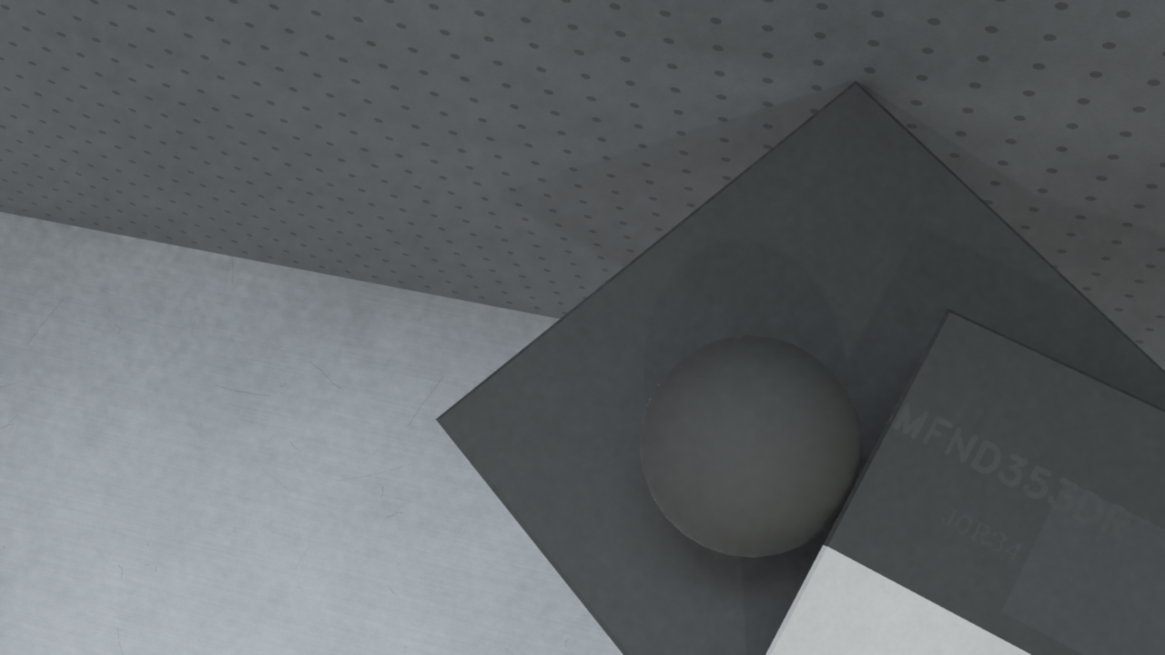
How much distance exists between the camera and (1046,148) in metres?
0.294

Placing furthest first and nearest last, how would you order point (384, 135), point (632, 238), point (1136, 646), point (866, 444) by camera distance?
point (632, 238) > point (384, 135) > point (866, 444) > point (1136, 646)

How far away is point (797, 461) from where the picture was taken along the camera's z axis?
0.222 meters

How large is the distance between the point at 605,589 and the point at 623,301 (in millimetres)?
59

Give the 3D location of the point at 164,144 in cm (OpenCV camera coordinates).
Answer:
(-13.4, -5.9, 42.7)

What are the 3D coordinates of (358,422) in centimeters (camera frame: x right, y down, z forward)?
(-8.4, 3.6, 49.9)

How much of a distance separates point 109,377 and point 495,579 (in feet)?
0.574

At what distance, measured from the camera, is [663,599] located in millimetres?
253

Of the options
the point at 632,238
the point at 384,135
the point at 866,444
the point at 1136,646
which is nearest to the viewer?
the point at 1136,646

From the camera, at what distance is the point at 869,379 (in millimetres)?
262

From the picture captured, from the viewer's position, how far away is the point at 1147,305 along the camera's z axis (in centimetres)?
36.0

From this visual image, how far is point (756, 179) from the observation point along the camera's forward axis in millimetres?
279

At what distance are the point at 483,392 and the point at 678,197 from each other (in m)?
0.118

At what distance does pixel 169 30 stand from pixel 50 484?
23.3cm

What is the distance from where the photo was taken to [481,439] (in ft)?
0.881

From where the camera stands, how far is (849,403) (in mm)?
233

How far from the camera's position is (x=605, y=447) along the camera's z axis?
265 mm

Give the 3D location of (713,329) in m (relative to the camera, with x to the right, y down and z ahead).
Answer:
(0.026, 0.000, 0.270)

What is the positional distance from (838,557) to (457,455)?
0.919 ft

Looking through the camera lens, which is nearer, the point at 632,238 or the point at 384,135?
the point at 384,135

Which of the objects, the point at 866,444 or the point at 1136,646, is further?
the point at 866,444

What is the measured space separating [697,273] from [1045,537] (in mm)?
88

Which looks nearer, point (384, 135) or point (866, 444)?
point (866, 444)
